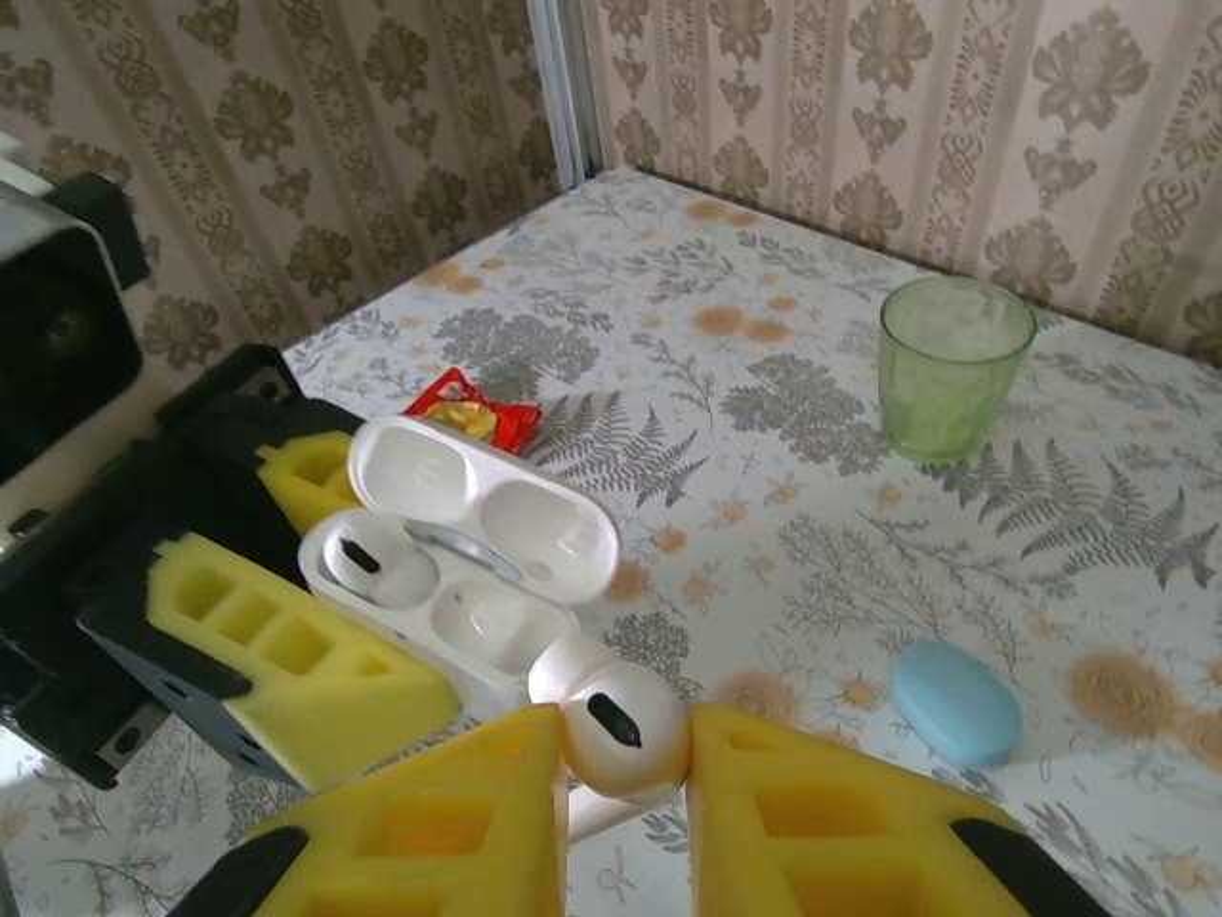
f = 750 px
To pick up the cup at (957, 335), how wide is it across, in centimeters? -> ~7.5 cm.
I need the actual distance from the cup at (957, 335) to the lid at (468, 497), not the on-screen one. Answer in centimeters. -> ~38.8 cm.
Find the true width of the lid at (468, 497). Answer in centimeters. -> ~2.2 cm.
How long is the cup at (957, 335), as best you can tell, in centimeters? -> ~11.2 cm.
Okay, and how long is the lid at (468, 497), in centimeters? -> ~5.9 cm.
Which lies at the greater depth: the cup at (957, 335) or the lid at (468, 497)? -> The cup.
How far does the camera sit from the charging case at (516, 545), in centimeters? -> ~14.8 cm.
